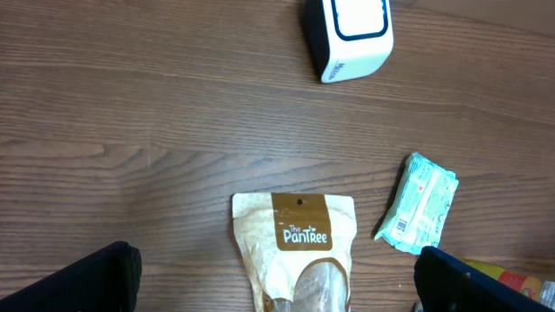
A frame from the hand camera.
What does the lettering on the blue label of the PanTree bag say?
The PanTree bag's label is brown, not blue, and it reads "The PanTree".

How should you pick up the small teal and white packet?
Pinch it gently by its edges.

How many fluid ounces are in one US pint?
16 fluid ounces

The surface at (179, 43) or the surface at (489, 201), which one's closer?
the surface at (179, 43)

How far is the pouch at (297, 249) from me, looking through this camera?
30.6 cm

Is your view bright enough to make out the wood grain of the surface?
Yes, the lighting is bright enough for the wood grain to show clearly.

